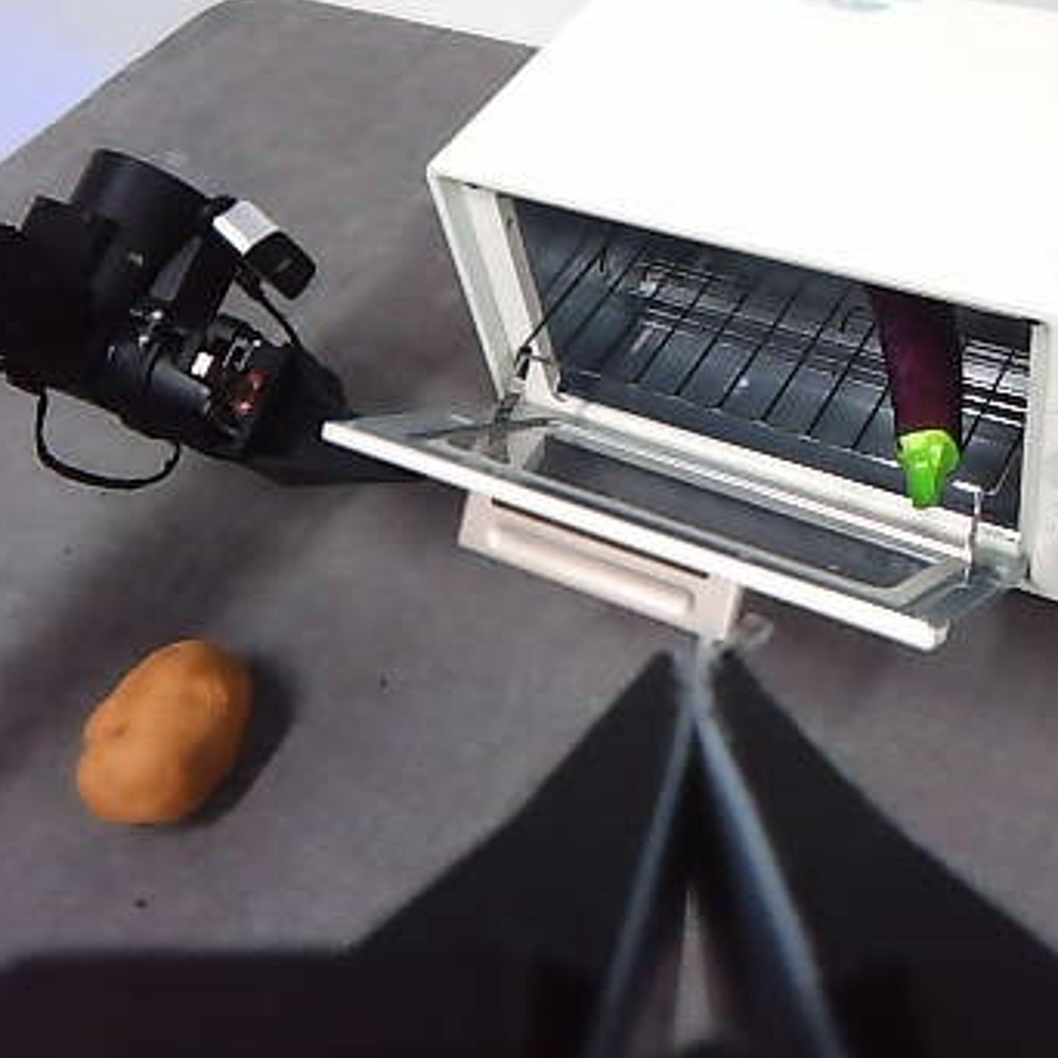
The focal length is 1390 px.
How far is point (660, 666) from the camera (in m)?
0.124
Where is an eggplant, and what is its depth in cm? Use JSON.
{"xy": [920, 369], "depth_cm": 60.9}
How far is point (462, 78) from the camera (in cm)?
106.2
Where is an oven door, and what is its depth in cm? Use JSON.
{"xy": [675, 490], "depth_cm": 72.4}
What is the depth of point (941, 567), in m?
0.637
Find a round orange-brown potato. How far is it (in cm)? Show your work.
Position in the image: (165, 734)
Opposite edges: (116, 688), (223, 786)
Size in the image = √((223 − 116)² + (786 − 688)²) = 145 px
True size ≈ 6.6 cm
Distance = focal length × true size / size in the image = 1390 × 6.6 / 145 = 63.3 cm
